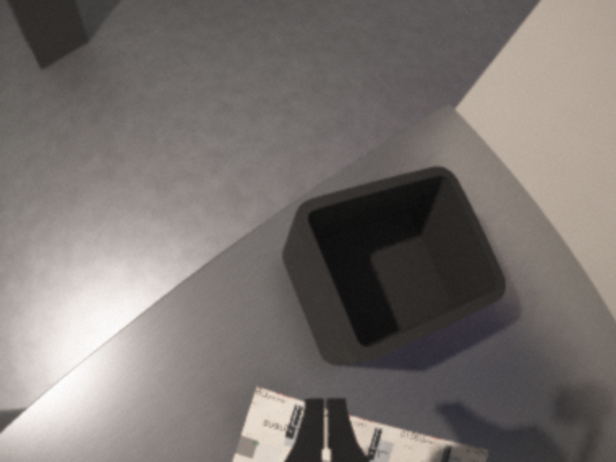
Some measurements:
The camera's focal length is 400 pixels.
Comparing the spot at pixel (203, 65) with the bin located at (389, 263), the object at greater depth is the spot at pixel (203, 65).
The camera sees the spot at pixel (12, 461) at a depth of 21.2 cm.
Of the spot at pixel (389, 273) and the spot at pixel (138, 80), nearest the camera position is the spot at pixel (389, 273).
Between the spot at pixel (550, 143) and the spot at pixel (555, 417), the object deeper in the scene is the spot at pixel (550, 143).
The distance separating the spot at pixel (203, 65) and the spot at pixel (454, 2) is roughly 157.3 cm.
